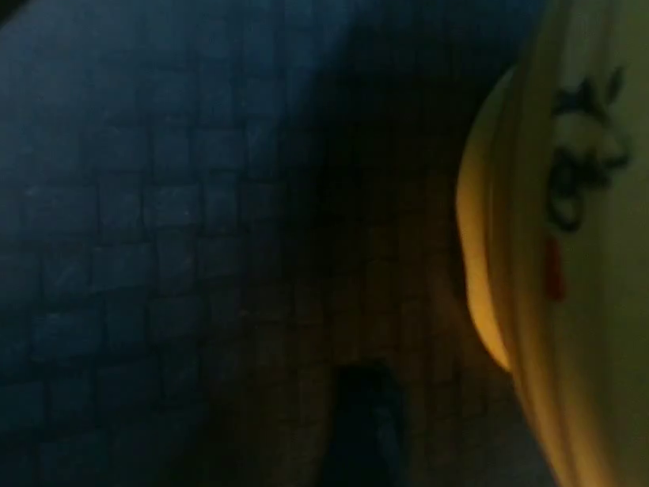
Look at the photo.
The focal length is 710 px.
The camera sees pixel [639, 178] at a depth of 8 centimeters.
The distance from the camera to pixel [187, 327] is 12 centimeters.
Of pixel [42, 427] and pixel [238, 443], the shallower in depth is pixel [42, 427].
